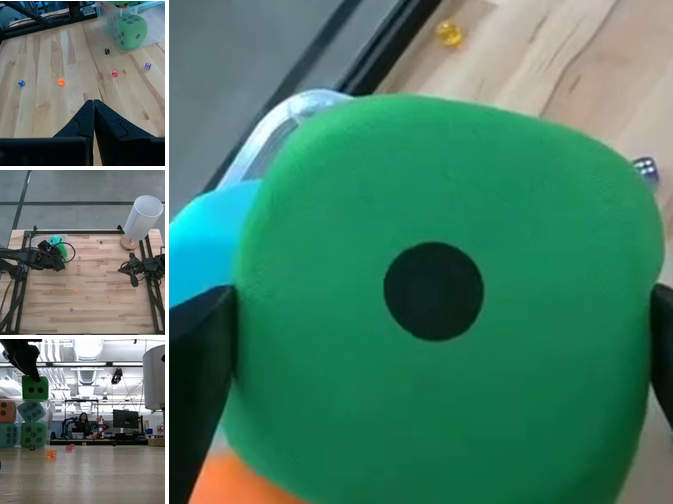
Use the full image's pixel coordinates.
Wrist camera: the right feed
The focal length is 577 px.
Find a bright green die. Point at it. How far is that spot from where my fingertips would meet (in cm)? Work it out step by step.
Where the fingertips would meet: at (442, 306), depth ~ 11.0 cm
Bright green die: at (446, 290), depth ~ 9.8 cm
Forward = object depth - fingertip depth = 9.8 - 11.0 = -1.2 cm
Right of the fingertips ~ 0.0 cm
Down from the fingertips ~ -0.5 cm
Total distance = sqrt(forward**2 + right**2 + down**2) = sqrt((-1.2)**2 + 0.0**2 + (-0.5)**2) = 1.3 cm
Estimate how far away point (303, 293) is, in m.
0.100
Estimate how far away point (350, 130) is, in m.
0.102
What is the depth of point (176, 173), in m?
1.933
